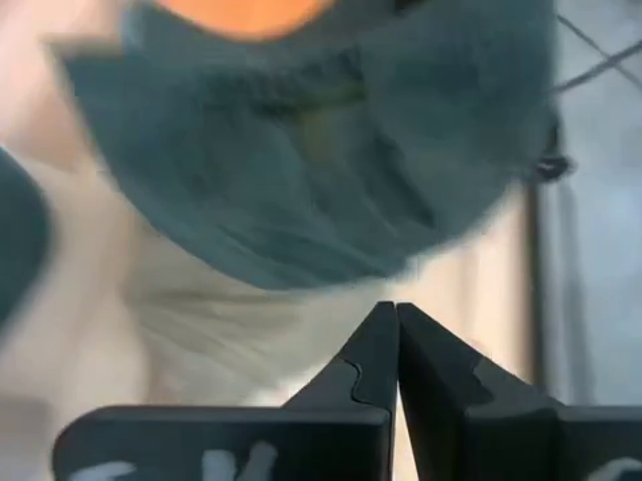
Depth reading at the surface at x=64, y=299? Give it in inches.
around 12.0 inches
how far the surface at x=301, y=456 from the surface at x=607, y=283
Give it in inches.
around 108.4 inches
Of the surface at x=607, y=283 and the surface at x=301, y=456, which lies nearer to the camera?
the surface at x=301, y=456
Work out whether the surface at x=72, y=144 or the surface at x=602, y=148 is the more distant one.
the surface at x=602, y=148
